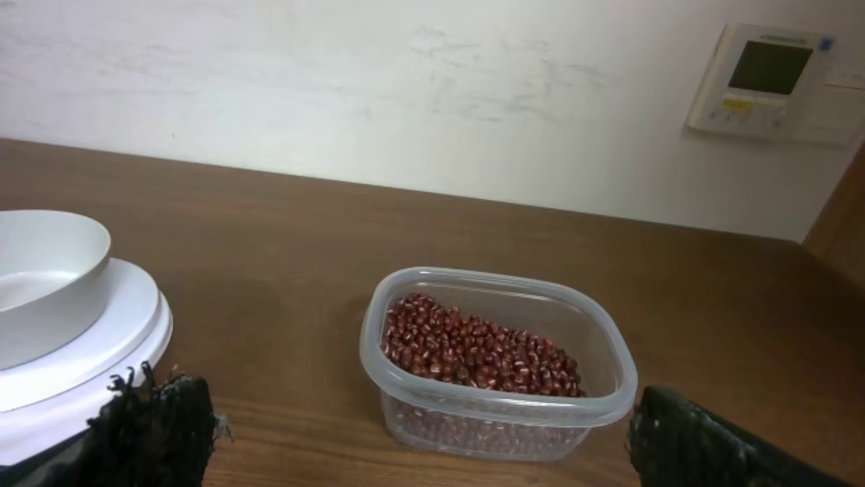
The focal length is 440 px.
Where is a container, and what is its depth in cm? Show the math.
Location: (449, 418)
Edges: (360, 349), (635, 385)
Apparent span = sqrt((635 - 360)^2 + (385 - 349)^2) = 277 px
Real span: about 15.1 cm
Depth = focal length * real span / apparent span = 440 * 15.1 / 277 = 24.0 cm
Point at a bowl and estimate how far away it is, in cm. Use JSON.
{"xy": [56, 242], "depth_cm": 30.0}
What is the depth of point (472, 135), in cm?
59.2
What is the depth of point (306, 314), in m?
0.367
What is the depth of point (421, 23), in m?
0.531
